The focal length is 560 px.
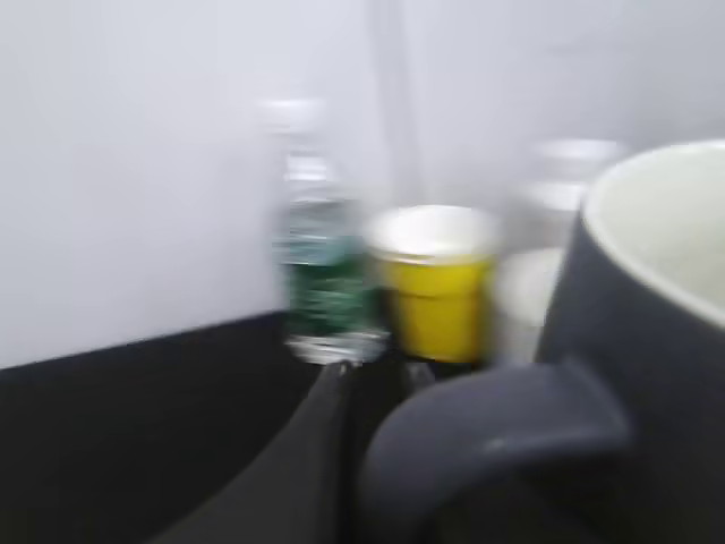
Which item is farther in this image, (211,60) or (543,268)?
(211,60)

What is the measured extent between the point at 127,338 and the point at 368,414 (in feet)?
0.671

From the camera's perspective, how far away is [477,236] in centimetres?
34.1

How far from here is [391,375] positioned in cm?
34.3

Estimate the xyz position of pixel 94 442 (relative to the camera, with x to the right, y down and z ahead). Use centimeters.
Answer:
(-15.3, 10.8, 32.2)

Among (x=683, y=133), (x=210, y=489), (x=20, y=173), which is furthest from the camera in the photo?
(x=683, y=133)

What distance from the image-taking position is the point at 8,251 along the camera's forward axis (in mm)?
372

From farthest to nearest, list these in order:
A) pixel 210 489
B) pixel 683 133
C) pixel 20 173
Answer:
1. pixel 683 133
2. pixel 20 173
3. pixel 210 489

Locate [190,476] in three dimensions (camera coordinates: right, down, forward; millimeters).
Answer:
(-88, 115, 289)

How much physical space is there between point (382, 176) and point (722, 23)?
28.4 centimetres

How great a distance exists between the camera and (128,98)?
0.352 metres

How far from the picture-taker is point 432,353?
1.153 feet

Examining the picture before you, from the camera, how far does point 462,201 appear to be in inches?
17.01

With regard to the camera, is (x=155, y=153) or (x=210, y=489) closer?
(x=210, y=489)

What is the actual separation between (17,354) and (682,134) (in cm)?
53.2

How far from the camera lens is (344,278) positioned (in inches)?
13.36

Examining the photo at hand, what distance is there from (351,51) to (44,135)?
20.1 cm

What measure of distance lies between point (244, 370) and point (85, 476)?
0.106 meters

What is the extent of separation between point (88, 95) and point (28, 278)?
0.435ft

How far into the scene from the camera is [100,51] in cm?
33.9

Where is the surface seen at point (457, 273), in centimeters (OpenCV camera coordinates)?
(5.4, 1.2, 31.9)

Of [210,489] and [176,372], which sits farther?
[176,372]

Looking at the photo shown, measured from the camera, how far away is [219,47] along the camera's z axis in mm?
353
